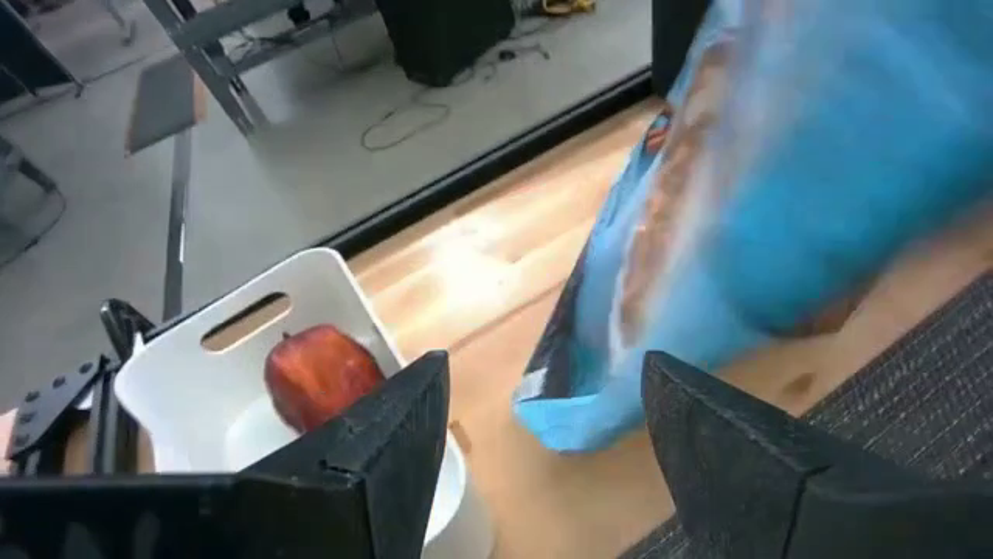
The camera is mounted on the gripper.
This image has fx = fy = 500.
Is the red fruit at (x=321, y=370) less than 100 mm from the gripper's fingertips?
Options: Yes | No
No
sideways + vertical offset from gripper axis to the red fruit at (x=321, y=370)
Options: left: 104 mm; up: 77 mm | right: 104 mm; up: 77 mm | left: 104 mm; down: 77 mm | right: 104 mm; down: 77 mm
left: 104 mm; down: 77 mm
